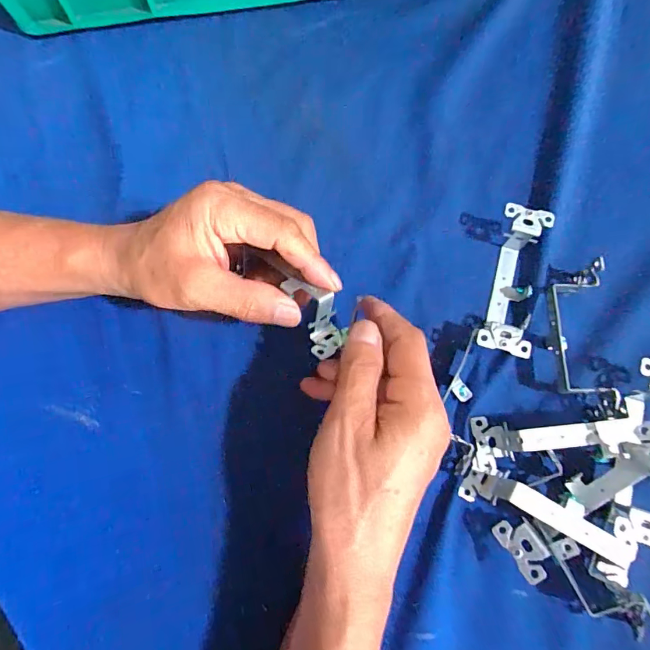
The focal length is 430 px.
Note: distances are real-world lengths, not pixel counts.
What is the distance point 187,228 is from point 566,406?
0.261m

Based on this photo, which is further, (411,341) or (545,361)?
(545,361)

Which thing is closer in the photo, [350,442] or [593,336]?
[350,442]

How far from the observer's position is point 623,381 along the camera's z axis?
0.942 feet

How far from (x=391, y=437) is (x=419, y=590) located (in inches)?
4.75

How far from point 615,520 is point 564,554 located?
0.035 m

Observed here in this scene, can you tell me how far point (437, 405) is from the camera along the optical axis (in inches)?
8.44

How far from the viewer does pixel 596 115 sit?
0.344m

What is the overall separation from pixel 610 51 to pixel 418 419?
37.2 centimetres

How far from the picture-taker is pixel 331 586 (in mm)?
199

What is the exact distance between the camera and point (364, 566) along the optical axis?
199mm

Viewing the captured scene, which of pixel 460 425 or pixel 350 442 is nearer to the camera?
pixel 350 442

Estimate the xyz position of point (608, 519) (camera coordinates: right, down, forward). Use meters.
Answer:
(0.162, 0.111, 0.246)

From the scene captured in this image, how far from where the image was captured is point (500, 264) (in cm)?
31.5

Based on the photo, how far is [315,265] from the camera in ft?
0.800

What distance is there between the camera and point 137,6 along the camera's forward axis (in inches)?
14.32

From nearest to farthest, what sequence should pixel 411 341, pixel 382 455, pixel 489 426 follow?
pixel 382 455 < pixel 411 341 < pixel 489 426

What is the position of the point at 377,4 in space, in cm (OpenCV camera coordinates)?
(4.7, -28.7, 38.6)

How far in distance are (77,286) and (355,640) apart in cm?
24.9

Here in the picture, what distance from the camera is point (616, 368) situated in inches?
11.42

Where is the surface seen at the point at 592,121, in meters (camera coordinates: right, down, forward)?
(0.212, -0.162, 0.342)

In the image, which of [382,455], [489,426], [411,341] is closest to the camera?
[382,455]

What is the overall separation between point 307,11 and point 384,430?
377 mm
